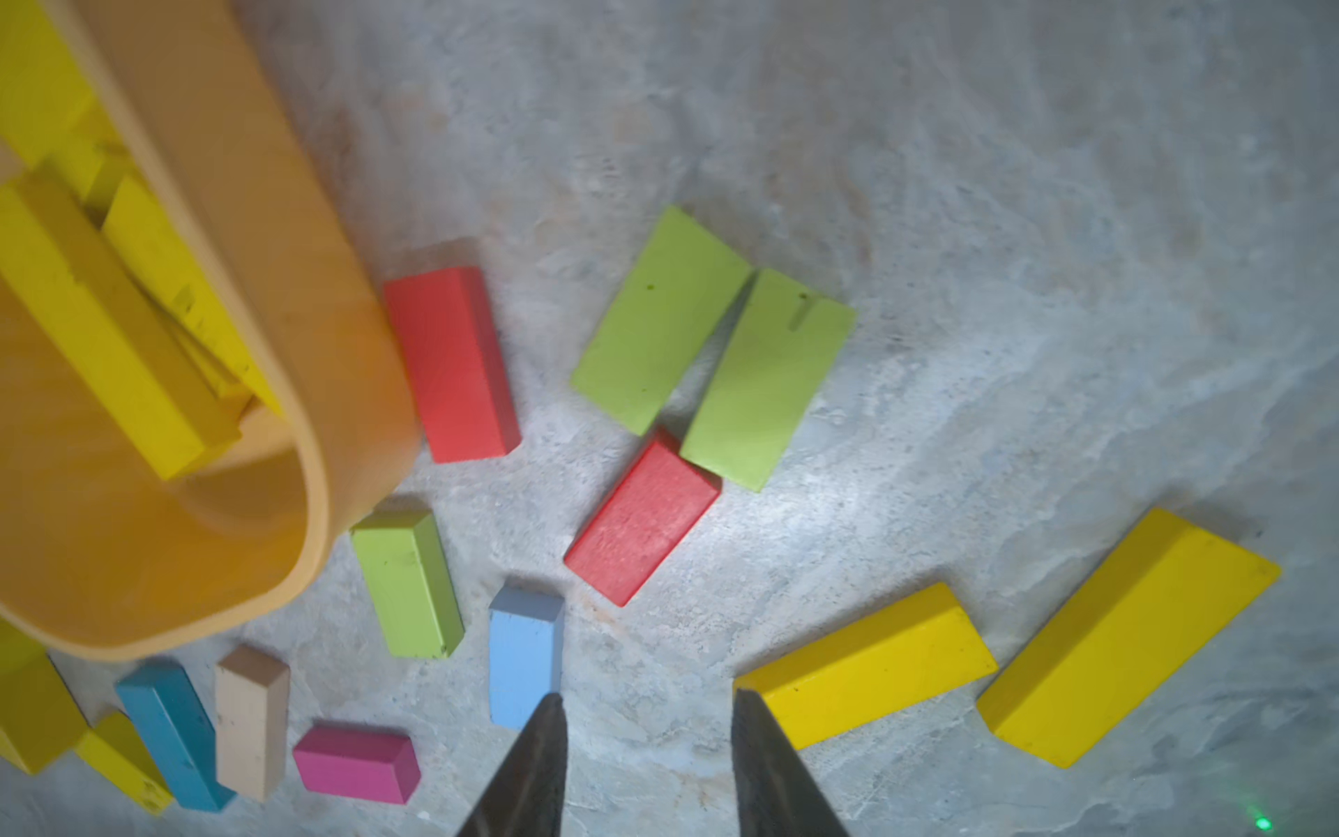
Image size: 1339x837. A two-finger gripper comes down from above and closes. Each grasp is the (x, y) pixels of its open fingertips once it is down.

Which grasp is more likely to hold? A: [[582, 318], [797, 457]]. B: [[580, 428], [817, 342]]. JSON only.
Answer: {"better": "A", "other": "finger_hits_object"}

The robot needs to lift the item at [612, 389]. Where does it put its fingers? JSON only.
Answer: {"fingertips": [[579, 328], [786, 474]]}

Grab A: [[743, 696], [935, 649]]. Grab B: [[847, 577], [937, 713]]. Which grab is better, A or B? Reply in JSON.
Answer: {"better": "B", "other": "finger_hits_object"}

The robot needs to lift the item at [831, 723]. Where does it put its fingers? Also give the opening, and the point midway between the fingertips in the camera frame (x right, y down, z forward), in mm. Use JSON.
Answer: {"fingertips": [[844, 588], [922, 711]], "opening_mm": 61, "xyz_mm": [89, 77, 180]}

